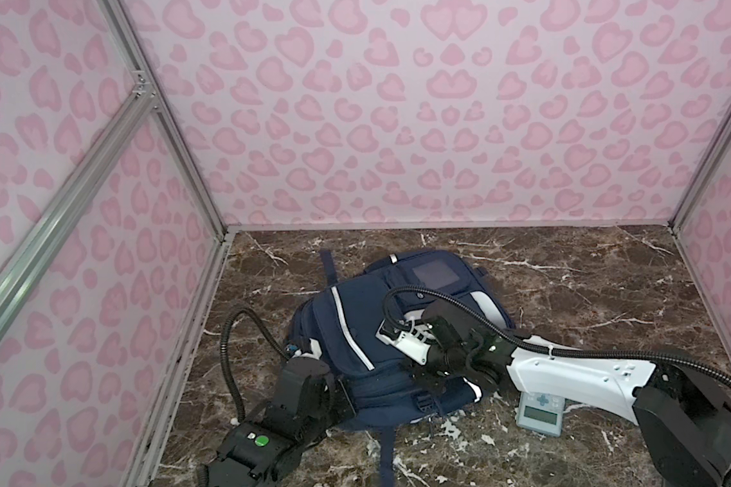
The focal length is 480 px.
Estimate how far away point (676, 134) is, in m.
1.07
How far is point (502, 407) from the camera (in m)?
0.92
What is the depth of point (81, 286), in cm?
80.5
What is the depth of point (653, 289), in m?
1.10
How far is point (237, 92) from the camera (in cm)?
99.2
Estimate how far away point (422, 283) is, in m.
1.01
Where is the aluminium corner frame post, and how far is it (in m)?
(119, 10), 0.838 m
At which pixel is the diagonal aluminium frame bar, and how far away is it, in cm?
(38, 238), 67.4 cm
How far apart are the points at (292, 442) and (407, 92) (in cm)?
71.9
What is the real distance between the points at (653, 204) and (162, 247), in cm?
117.2
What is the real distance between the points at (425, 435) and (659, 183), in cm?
83.0
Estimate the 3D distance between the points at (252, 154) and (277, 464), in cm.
75.8
